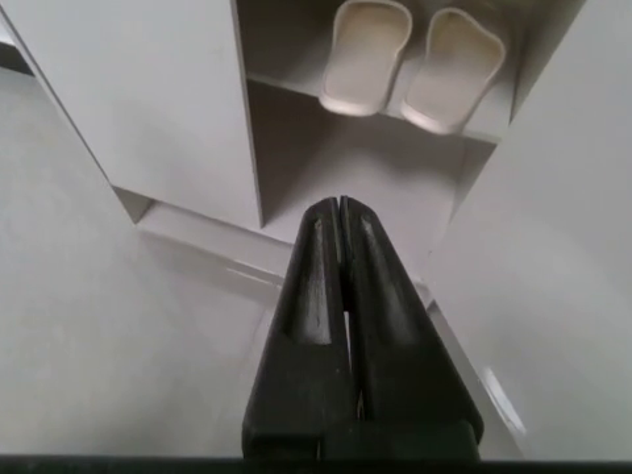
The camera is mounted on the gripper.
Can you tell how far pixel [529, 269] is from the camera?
Approx. 0.431 m.
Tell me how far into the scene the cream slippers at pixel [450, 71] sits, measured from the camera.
Approx. 0.514 m.
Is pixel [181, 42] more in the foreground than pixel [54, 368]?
Yes.
